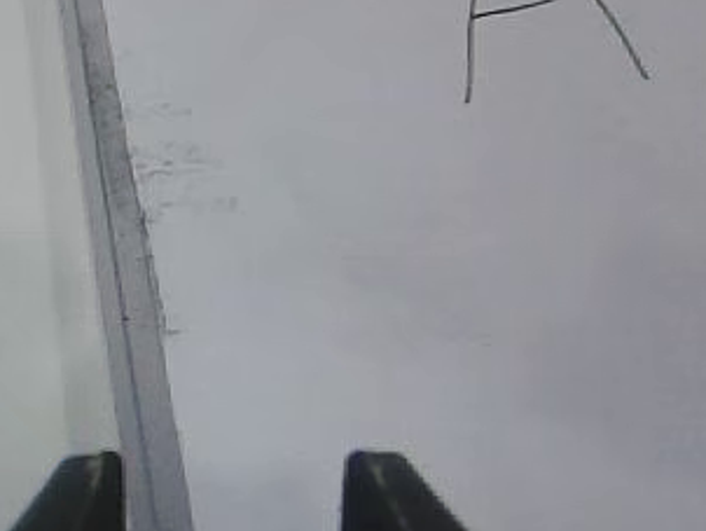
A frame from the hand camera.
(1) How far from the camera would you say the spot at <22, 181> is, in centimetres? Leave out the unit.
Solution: 40.1
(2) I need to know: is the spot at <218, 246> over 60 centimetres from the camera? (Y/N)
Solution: N
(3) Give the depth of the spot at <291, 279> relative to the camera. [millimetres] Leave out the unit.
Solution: 380
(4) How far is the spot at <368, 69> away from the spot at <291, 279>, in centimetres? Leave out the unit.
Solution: 10.4
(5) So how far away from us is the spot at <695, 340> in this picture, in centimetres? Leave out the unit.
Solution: 37.5
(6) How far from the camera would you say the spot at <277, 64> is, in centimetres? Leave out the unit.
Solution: 44.0
